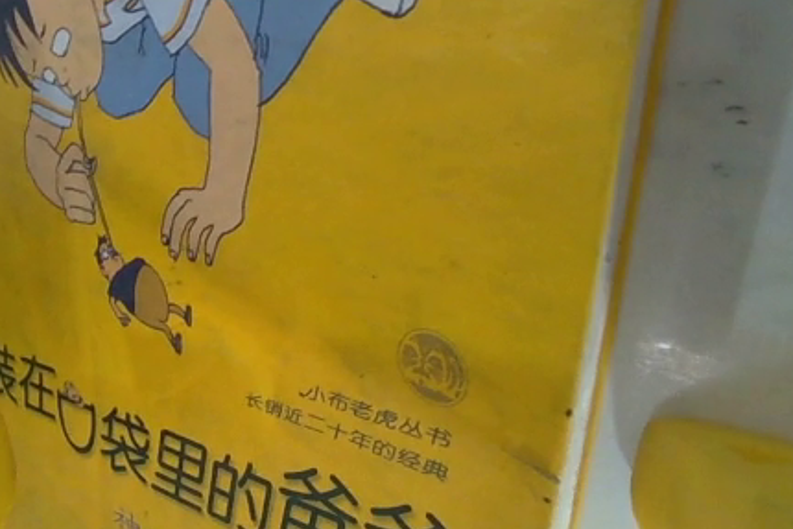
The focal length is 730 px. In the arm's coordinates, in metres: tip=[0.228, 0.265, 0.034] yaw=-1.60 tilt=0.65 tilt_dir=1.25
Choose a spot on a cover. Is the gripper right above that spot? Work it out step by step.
Cover: pixel (342, 91)
Spot straight below the gripper: (367, 416)
Offset right in the image ≈ -0.004 m
Offset up in the image ≈ 0.045 m
Image right, in the arm's axes = (cos(yaw), sin(yaw)) = (cos(-1.60), sin(-1.60)) = (-0.029, -1.000)
Image up, in the arm's axes = (-sin(yaw), cos(yaw)) = (1.000, -0.029)
Move = offset right · image right + offset up · image up = -0.004 · (-0.029, -1.000) + 0.045 · (1.000, -0.029) = (0.045, 0.003) m
New position = tip + move = (0.228, 0.265) + (0.045, 0.003) = (0.273, 0.268) m
Distance to move = √(0.045² + 0.003²) = 0.045 m
Lined up (within 0.02 m)? 0.045 ≥ 0.02, so no
